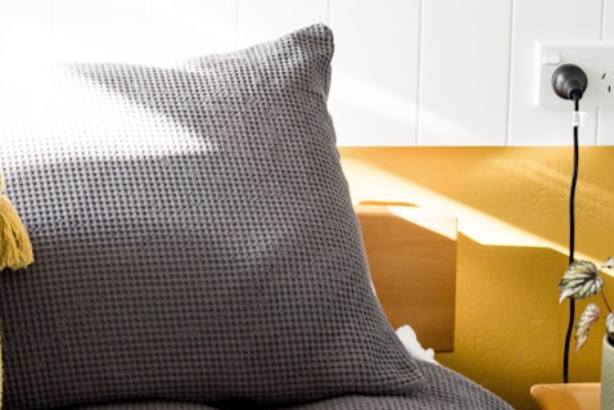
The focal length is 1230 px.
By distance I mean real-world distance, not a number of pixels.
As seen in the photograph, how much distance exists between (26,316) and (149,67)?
28 cm

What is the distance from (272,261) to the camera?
3.69ft

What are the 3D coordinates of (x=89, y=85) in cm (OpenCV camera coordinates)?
(-21, -11, 119)

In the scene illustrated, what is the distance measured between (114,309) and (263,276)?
14 cm

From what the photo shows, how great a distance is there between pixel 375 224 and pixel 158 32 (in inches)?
14.3

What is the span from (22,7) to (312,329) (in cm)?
65

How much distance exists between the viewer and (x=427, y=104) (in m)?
1.59

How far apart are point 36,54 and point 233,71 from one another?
17.3 inches

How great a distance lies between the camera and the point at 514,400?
1.70 meters

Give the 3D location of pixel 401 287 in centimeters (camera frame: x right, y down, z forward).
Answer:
(12, 11, 158)

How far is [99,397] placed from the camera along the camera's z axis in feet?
3.67

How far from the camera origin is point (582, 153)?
163 centimetres

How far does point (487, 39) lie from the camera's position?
1580mm

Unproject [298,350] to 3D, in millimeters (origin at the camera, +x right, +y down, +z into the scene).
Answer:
(-8, 134, 1134)

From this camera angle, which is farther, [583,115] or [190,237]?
[583,115]

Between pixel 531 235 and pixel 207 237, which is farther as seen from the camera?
pixel 531 235

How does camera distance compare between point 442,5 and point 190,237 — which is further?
point 442,5

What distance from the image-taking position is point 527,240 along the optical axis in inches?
65.1

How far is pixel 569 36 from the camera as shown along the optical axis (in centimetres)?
159

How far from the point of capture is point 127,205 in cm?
112

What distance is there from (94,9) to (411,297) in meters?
0.54
